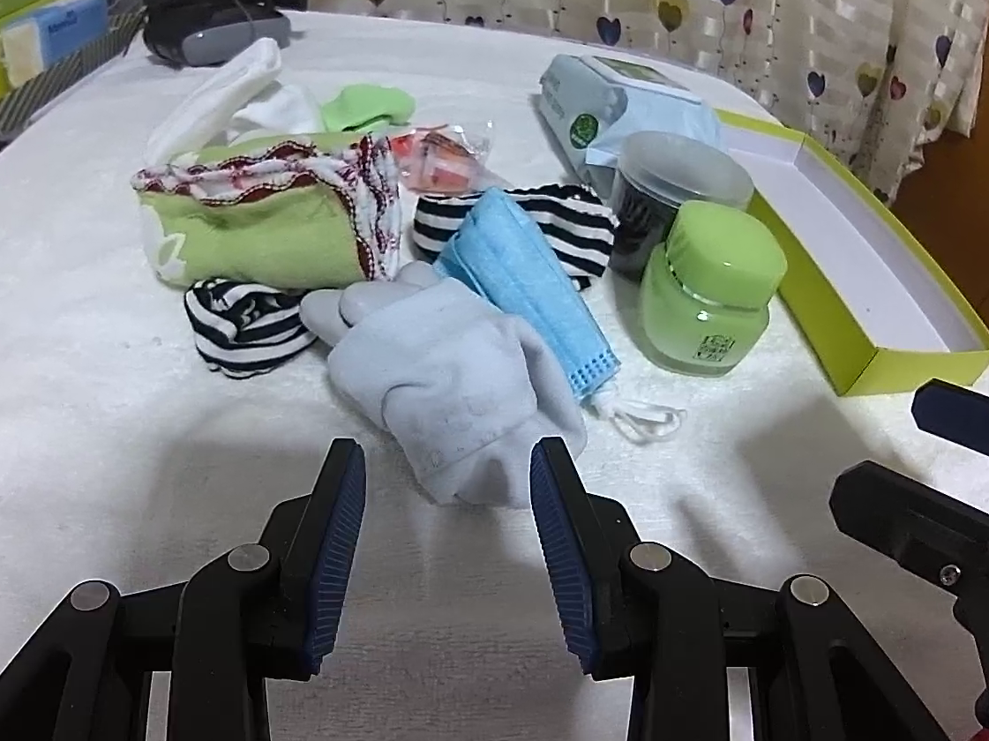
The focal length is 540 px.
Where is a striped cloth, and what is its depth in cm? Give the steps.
Location: (247, 328)
Edge pixels: (241, 282), (261, 374)
Size in pixels = √((261 − 241)² + (374 − 282)²) = 94 px
Actual size ≈ 3.4 cm
Depth = focal length × actual size / size in pixels = 540 × 3.4 / 94 = 19.5 cm
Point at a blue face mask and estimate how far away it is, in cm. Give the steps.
Location: (501, 257)
Edge pixels: (463, 224), (618, 367)
Size in pixels = √((618 − 463)² + (367 − 224)²) = 211 px
Actual size ≈ 7.7 cm
Depth = focal length × actual size / size in pixels = 540 × 7.7 / 211 = 19.7 cm
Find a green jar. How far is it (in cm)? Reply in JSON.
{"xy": [712, 280], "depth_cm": 18.4}
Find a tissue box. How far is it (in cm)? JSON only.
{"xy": [56, 29], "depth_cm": 39.0}
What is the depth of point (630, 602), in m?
0.07
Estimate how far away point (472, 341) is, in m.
0.15
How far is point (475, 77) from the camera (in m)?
0.46
